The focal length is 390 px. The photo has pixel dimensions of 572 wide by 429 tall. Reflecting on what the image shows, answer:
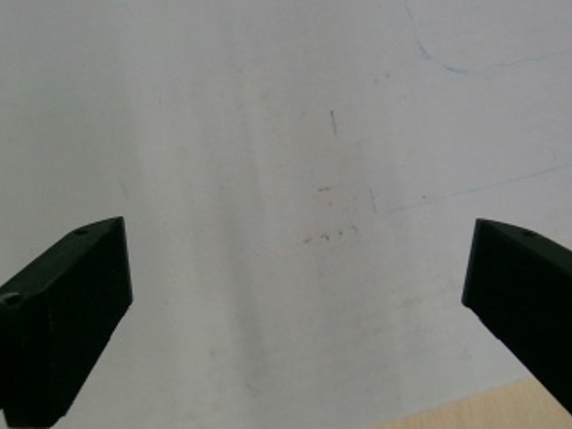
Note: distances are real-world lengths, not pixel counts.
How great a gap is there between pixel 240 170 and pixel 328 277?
80mm

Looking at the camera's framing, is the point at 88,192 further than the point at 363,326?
No

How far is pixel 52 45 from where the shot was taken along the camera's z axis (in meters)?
0.201

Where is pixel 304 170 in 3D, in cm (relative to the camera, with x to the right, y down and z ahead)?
(1.1, -2.5, 22.7)

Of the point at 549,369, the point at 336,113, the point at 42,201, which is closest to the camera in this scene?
the point at 549,369

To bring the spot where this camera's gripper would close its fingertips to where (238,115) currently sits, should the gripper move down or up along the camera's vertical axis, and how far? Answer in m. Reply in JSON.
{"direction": "up", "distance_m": 0.065}

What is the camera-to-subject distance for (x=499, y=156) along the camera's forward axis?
0.250 m

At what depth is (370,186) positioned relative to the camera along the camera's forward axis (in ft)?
0.768

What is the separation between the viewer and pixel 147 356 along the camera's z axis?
208mm

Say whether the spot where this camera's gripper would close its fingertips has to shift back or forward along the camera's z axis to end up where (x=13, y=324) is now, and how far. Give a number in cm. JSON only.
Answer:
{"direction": "back", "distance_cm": 5.6}

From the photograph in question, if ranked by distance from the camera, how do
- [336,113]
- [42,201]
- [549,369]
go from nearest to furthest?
[549,369] → [42,201] → [336,113]

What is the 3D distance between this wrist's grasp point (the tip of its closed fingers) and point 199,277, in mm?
116

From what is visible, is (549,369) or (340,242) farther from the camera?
(340,242)

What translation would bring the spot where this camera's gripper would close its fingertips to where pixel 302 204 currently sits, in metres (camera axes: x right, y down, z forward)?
(0.008, -0.014, 0.113)

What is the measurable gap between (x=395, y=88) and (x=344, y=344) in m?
0.155

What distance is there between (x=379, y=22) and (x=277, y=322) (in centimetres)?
18.8

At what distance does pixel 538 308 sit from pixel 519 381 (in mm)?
211

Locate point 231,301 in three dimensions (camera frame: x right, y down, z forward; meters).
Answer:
(-0.031, 0.049, 0.217)

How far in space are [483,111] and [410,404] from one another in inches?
7.28

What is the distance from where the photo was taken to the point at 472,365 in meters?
0.245

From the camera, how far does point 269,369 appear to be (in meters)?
0.221

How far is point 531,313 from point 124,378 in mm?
197

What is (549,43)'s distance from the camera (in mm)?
259

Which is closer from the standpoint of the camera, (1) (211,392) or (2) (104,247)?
(2) (104,247)

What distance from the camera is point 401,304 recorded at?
236 mm

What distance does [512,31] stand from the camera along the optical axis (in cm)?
25.4

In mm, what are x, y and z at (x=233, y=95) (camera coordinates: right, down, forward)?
(-30, -68, 219)
